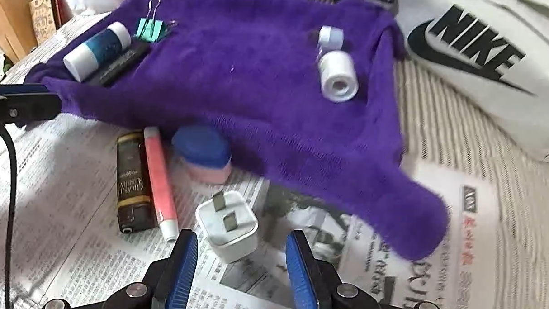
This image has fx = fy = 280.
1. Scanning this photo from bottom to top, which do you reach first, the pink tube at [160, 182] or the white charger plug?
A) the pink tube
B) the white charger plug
B
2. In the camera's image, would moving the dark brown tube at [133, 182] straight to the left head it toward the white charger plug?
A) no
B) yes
A
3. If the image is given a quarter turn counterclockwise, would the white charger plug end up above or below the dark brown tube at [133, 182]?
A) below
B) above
B
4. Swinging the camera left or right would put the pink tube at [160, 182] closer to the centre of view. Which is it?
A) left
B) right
A
